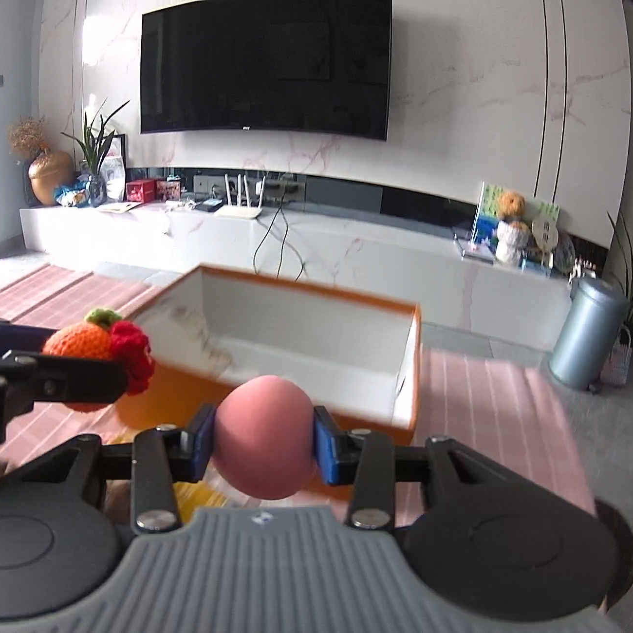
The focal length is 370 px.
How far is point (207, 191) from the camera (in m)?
1.752
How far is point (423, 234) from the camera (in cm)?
146.0
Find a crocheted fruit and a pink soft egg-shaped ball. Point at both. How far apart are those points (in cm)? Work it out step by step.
Crocheted fruit: at (103, 337), depth: about 15.3 cm
Pink soft egg-shaped ball: at (263, 431), depth: about 12.1 cm
Offset across the image: about 7.8 cm
Depth offset = 15.3 - 12.1 = 3.2 cm
Distance = sqrt(offset across the image^2 + depth offset^2) = sqrt(7.8^2 + 3.2^2) = 8.4 cm
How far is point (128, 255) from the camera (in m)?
1.809
